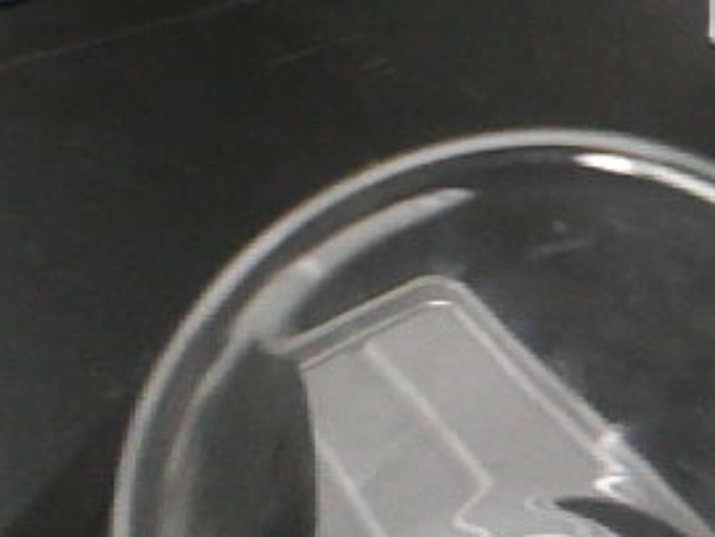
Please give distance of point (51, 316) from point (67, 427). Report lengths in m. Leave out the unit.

0.063

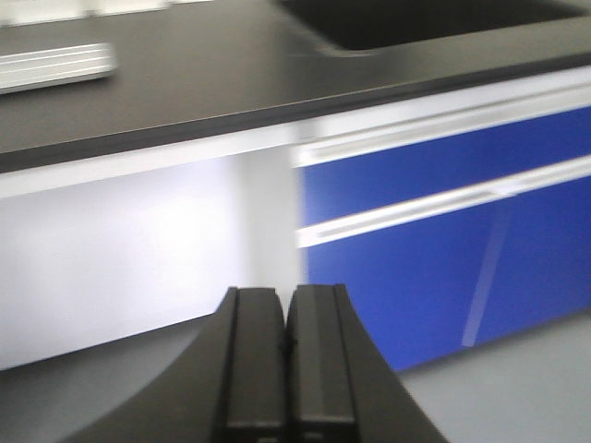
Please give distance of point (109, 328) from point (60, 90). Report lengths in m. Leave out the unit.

0.715

